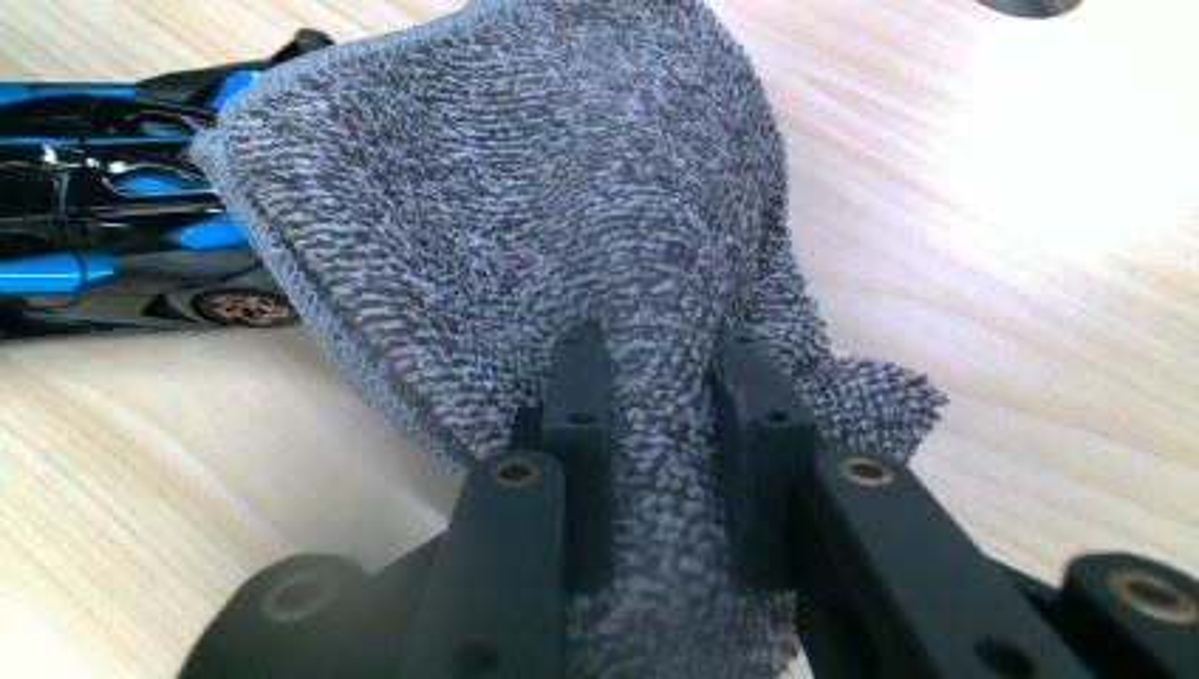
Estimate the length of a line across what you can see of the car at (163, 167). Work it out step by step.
True span ~ 6.3 cm
Endpoints: (160, 78), (171, 326)
Apparent span = sqrt((171 - 160)**2 + (326 - 78)**2) = 248 px
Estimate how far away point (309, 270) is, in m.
0.093
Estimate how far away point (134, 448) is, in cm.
14.5
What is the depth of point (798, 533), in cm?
7.1
